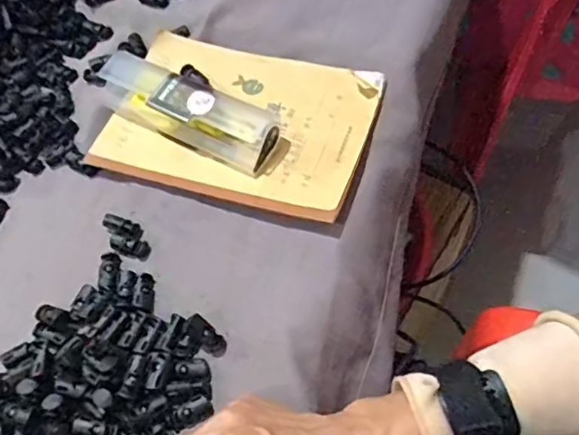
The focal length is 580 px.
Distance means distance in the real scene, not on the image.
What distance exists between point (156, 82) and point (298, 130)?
0.387ft

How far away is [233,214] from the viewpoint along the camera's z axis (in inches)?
17.33

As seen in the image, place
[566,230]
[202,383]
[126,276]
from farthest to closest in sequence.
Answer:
[566,230] > [126,276] > [202,383]

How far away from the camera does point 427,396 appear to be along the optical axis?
319 millimetres

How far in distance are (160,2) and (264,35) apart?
0.350 ft

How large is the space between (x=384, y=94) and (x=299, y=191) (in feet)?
0.37

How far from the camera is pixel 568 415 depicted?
320 mm

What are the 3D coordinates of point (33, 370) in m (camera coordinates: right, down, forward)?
(-0.163, 0.097, 0.370)

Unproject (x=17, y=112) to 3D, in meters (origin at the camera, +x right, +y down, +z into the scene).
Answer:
(-0.229, -0.089, 0.490)

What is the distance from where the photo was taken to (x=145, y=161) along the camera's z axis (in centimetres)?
46.0

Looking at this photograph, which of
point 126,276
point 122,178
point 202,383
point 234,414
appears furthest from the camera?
point 122,178

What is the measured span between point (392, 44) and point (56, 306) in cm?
33.6

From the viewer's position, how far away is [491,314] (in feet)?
1.40

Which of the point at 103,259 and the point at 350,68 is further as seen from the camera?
the point at 350,68

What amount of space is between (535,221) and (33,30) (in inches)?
32.85

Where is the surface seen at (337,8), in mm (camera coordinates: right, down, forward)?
(44, -190, 531)

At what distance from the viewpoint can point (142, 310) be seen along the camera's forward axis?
0.40 m

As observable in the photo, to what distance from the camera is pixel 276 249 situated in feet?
1.39

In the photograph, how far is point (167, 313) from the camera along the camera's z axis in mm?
399

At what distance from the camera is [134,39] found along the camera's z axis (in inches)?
21.17

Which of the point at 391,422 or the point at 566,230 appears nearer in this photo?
the point at 391,422

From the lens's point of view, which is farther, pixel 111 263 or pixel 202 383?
pixel 111 263
